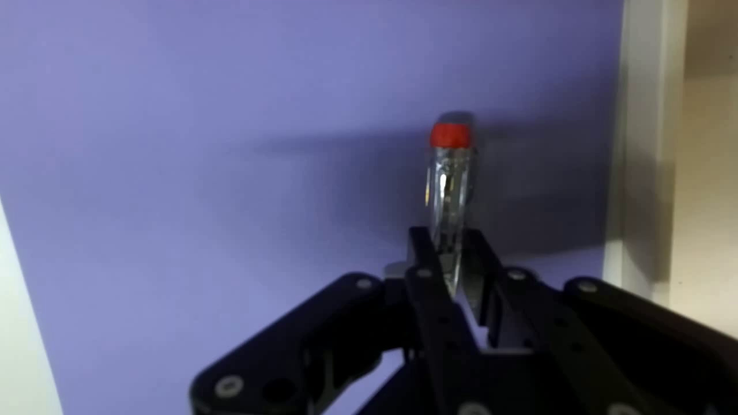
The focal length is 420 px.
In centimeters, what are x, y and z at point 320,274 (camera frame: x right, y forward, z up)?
(-2.3, 18.8, -2.9)

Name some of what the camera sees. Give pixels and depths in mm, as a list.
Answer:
- screwdriver [450, 179]: 164 mm

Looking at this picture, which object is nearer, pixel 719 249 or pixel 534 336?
pixel 534 336

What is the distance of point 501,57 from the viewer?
0.162 metres

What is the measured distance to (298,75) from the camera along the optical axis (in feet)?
0.549

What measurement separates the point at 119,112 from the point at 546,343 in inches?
7.02

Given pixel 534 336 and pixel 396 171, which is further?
pixel 396 171

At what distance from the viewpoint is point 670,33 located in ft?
0.443

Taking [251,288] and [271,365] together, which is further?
[251,288]

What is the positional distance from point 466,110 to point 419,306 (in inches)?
3.67

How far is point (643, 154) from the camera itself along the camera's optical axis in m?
0.156

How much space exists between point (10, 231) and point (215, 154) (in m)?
0.103

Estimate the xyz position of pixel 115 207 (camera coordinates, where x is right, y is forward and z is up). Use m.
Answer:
(-0.112, 0.185, 0.001)

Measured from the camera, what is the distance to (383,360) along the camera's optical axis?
194 mm

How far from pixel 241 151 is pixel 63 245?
0.312ft

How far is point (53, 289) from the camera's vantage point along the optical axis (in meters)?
0.197

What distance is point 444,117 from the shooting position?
16.8cm

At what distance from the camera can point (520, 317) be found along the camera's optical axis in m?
0.103
